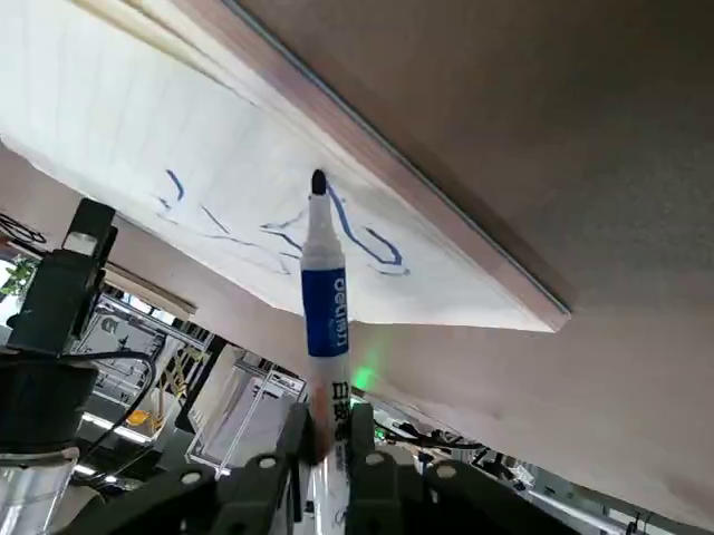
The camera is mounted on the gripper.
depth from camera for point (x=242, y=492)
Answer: 9.6 centimetres
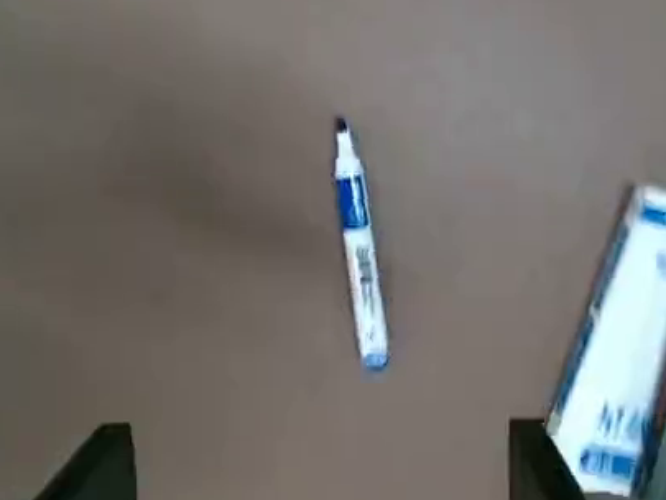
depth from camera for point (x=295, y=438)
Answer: 37.3 centimetres
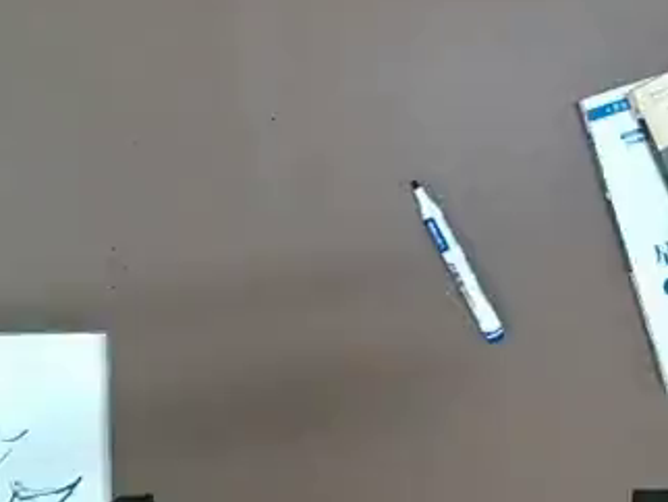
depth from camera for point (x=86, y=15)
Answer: 61.6 centimetres
